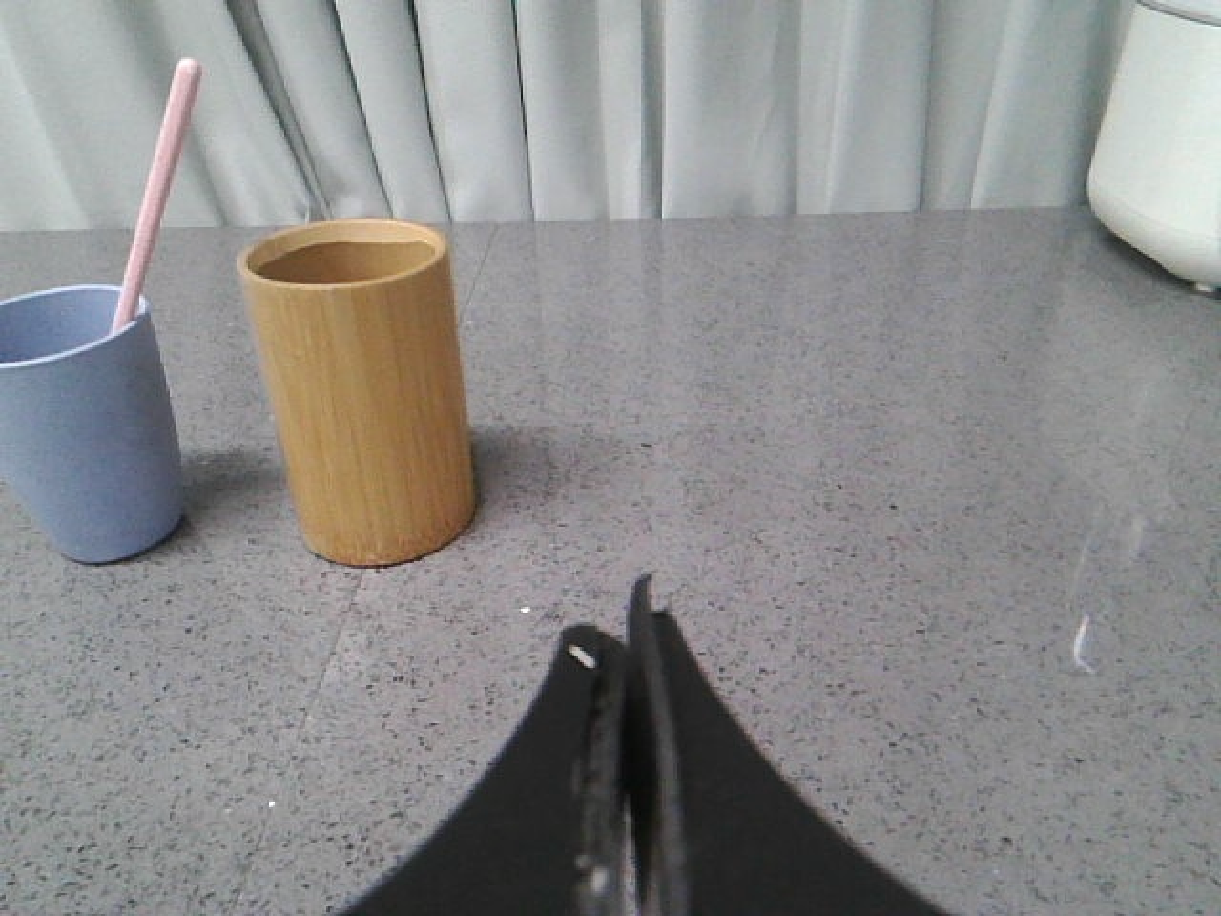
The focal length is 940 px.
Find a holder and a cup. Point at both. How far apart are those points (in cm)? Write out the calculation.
Holder: pixel (361, 392), depth ≈ 36.5 cm
Cup: pixel (84, 420), depth ≈ 37.6 cm
Gap in the image plane ≈ 11.2 cm
Depth gap = 37.6 - 36.5 = 1.1 cm
Straight-line distance = √(gap in the image plane² + depth gap²) = √(11.2² + 1.1²) = 11.3 cm
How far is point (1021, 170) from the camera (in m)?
0.768
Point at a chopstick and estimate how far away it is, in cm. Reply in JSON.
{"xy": [157, 186], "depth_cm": 35.9}
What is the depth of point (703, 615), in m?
0.377
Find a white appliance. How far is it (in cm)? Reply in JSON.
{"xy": [1164, 134], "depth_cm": 60.7}
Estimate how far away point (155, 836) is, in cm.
30.0
